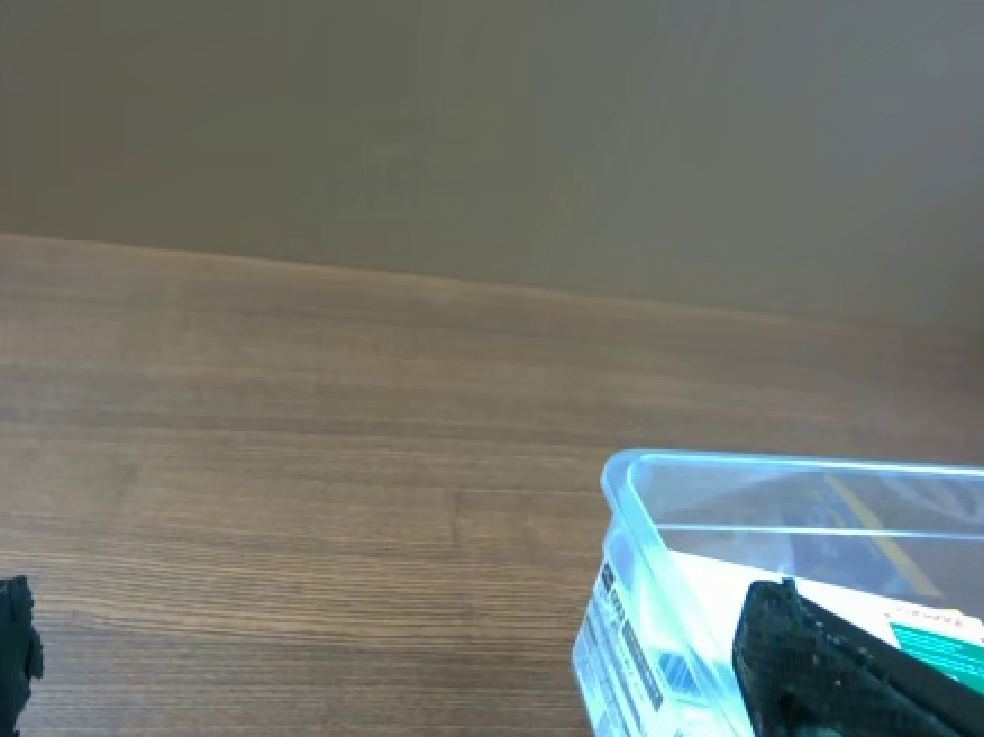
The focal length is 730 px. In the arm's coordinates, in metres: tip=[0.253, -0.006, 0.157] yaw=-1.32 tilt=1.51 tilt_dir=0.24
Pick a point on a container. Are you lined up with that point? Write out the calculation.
Container: pixel (980, 540)
Spot straight below the gripper: below the picture
Gap right in the picture ≈ 0.264 m
Gap up in the picture ≈ 0.159 m
Picture right, in the arm's axes = (cos(yaw), sin(yaw)) = (cos(-1.32), sin(-1.32)) = (0.248, -0.969)
Picture up, in the arm's axes = (-sin(yaw), cos(yaw)) = (0.969, 0.248)
Move = gap right × picture right + gap up × picture up = 0.264 × (0.248, -0.969) + 0.159 × (0.969, 0.248) = (0.220, -0.216) m
Goal = tip + move = (0.253, -0.006) + (0.220, -0.216) = (0.473, -0.222) m
Distance to move = √(0.220² + (-0.216)²) = 0.308 m
Lined up (within 0.02 m)? 0.308 ≥ 0.02, so no
